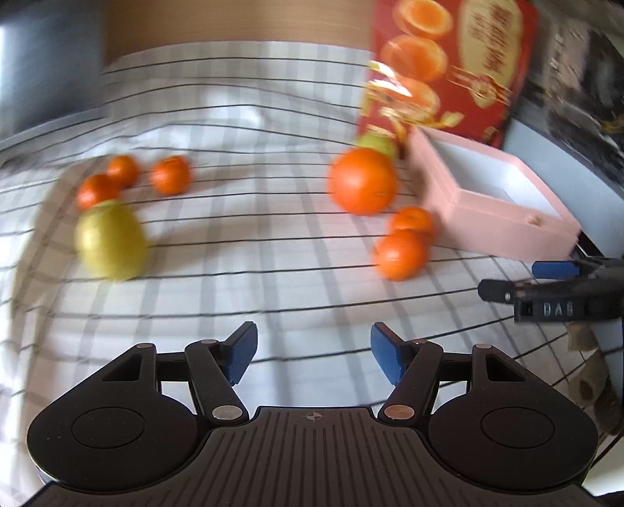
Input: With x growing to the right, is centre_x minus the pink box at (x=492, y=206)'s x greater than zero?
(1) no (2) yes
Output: (1) no
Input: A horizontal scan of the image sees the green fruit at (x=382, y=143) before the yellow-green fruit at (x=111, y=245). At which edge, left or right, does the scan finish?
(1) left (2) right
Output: (1) left
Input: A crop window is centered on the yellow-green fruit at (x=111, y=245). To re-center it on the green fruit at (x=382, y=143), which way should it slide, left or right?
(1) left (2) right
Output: (2) right
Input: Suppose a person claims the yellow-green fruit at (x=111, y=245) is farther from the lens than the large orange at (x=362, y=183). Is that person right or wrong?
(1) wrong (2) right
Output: (1) wrong
